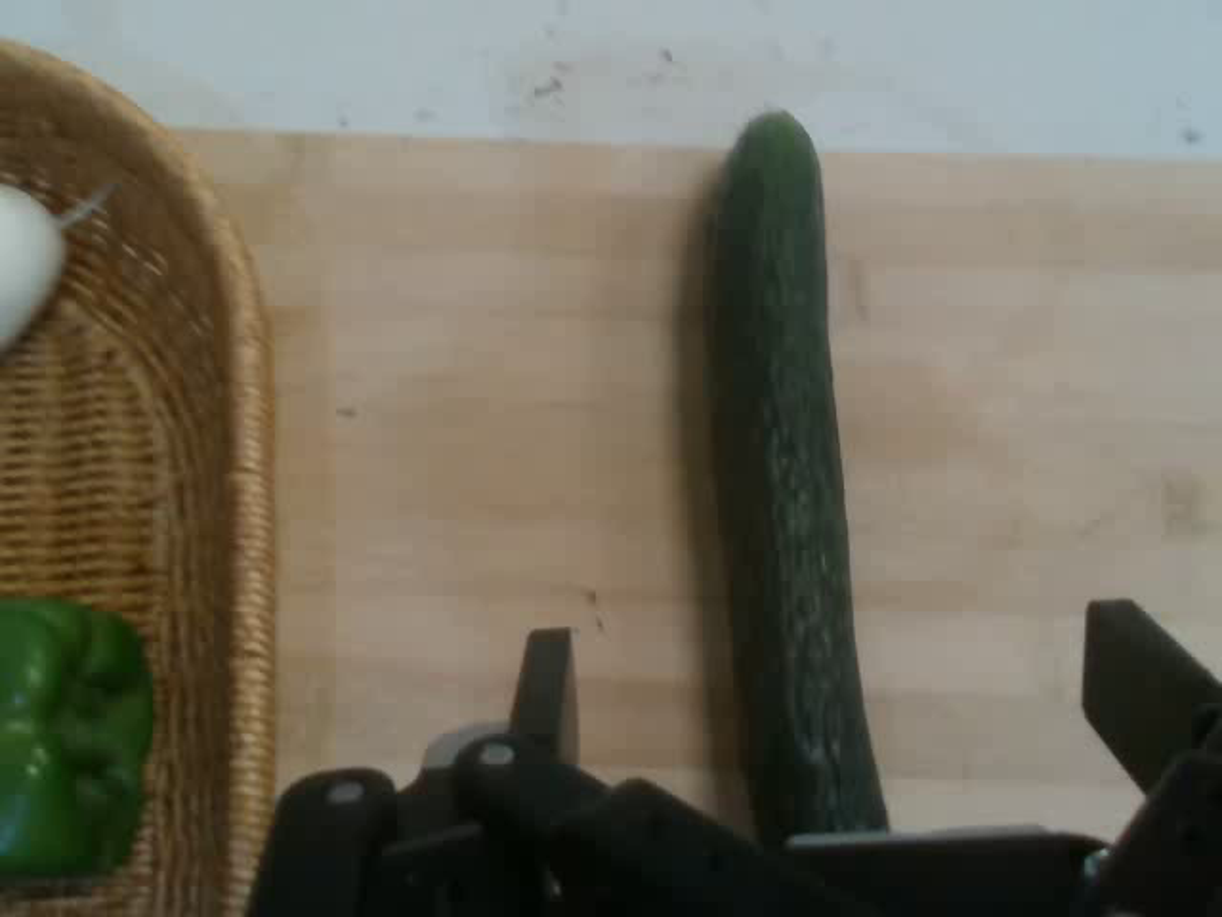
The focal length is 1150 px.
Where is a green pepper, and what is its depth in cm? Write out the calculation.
Position in the image: (73, 667)
Opposite edges: (76, 604), (76, 875)
Size in pixels = 875 − 604 = 271 px
Actual size ≈ 6.7 cm
Depth = focal length × actual size ÷ size in pixels = 1150 × 6.7 ÷ 271 = 28.4 cm
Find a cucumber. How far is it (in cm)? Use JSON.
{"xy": [808, 755], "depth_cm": 28.1}
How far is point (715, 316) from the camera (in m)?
0.341
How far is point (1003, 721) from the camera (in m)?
0.319
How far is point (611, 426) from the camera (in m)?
0.346
